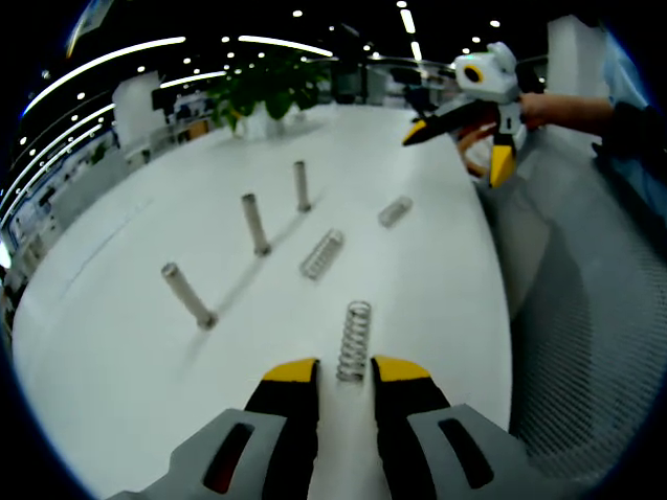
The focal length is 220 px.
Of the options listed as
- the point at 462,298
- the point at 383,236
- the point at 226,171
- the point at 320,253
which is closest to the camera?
the point at 462,298

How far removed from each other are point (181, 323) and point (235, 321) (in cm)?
5.0

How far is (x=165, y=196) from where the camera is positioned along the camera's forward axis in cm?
34.0

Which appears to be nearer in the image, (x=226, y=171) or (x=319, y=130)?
(x=226, y=171)

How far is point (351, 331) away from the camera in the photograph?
136 millimetres

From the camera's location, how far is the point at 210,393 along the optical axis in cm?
10.2

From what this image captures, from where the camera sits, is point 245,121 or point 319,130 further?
point 319,130

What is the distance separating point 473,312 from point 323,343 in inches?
4.49

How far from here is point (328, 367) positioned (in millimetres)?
120

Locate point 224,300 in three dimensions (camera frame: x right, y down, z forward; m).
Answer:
(-0.087, 0.040, 0.159)

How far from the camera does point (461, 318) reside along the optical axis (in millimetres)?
137

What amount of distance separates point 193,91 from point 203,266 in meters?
5.956

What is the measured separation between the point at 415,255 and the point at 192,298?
181 millimetres

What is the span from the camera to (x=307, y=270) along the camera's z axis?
0.174 m

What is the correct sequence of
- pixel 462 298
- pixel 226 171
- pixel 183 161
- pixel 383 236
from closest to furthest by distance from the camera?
1. pixel 462 298
2. pixel 383 236
3. pixel 226 171
4. pixel 183 161

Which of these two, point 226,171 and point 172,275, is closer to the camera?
point 172,275

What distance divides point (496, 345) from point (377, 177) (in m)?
0.277

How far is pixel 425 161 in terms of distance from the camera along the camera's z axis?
1.276ft

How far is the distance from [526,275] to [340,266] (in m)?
0.189

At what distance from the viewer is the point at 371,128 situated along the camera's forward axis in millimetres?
657

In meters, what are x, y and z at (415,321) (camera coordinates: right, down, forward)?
(0.056, 0.049, 0.140)

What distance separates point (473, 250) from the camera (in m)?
0.192

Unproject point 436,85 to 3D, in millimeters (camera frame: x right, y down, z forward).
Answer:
(2416, -3995, 3832)
